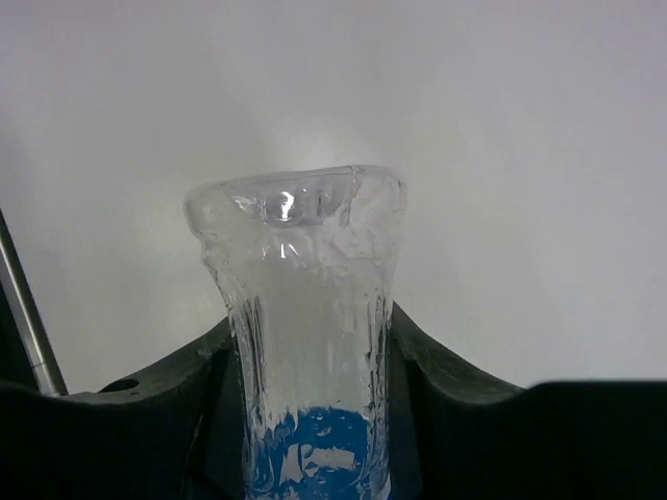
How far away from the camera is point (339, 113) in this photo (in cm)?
28.2

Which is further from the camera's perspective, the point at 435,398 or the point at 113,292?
the point at 113,292

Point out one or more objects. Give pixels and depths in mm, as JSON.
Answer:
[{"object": "bottle", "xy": [303, 313], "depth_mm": 150}, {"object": "blue label", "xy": [311, 453], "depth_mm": 123}]

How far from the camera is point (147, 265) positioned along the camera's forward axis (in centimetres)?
27.5

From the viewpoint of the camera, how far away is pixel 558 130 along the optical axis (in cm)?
28.7

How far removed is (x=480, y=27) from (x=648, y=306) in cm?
22.9

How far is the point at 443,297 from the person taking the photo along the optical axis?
0.281 meters

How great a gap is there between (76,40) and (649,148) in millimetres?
405

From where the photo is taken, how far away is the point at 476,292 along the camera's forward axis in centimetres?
28.2

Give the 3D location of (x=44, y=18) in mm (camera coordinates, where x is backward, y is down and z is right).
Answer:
(-277, -160, -198)

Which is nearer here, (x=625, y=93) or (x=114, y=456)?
(x=114, y=456)

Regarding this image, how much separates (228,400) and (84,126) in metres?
0.259

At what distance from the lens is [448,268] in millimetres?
281

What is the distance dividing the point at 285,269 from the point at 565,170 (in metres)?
0.231

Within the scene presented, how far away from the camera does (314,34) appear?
0.282m

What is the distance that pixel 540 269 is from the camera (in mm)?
283

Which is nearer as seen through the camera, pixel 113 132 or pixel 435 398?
pixel 435 398

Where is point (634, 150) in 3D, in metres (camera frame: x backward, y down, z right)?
(-0.288, -0.073, 0.211)
